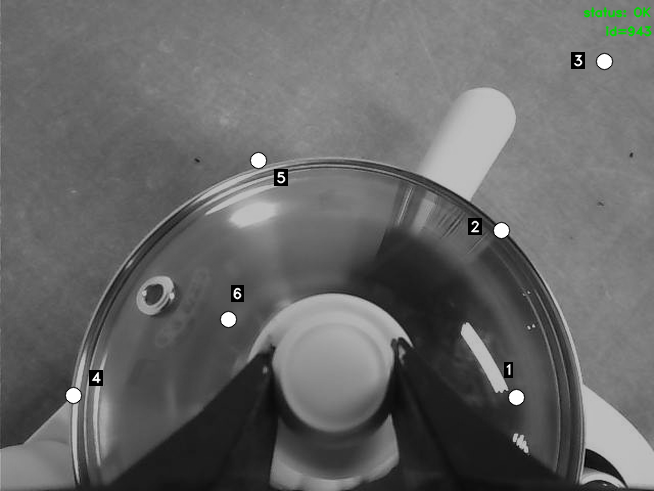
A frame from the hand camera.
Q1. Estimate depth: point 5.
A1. 34.1 cm

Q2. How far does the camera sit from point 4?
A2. 14.8 cm

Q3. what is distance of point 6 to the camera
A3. 16.0 cm

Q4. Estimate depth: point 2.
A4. 17.1 cm

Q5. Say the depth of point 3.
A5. 38.4 cm

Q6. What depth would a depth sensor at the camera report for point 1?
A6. 15.3 cm

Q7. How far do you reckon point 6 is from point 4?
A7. 5.2 cm

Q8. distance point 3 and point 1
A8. 34.7 cm

